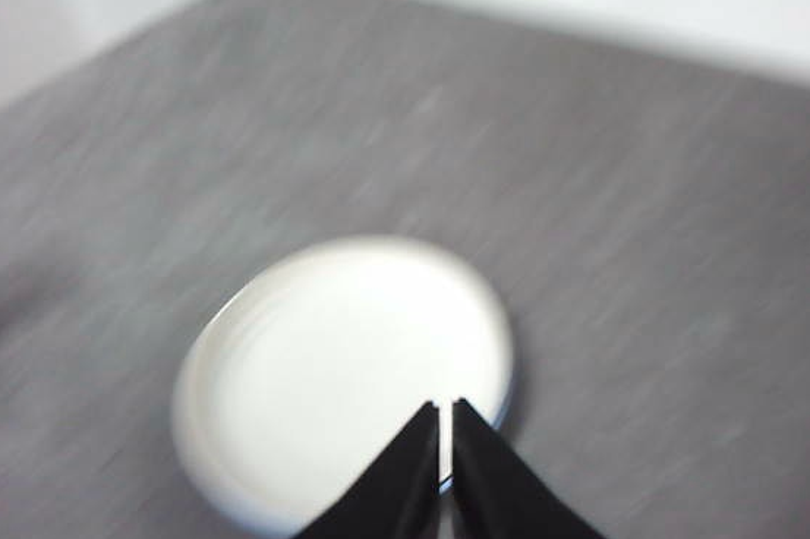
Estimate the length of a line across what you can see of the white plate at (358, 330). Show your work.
Real size ≈ 22.9 cm
Edges: (173, 435), (505, 319)
Size in pixels = √((505 − 173)² + (435 − 319)²) = 352 px
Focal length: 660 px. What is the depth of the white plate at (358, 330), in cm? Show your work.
Depth = focal length × real size / size in pixels = 660 × 22.9 / 352 = 42.9 cm
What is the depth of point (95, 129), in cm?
68.6
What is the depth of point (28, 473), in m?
0.42
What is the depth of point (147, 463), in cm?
41.9
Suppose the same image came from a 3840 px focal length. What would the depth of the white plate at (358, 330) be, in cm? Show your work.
Depth = focal length × real size / size in pixels = 3840 × 22.9 / 352 = 249.8 cm
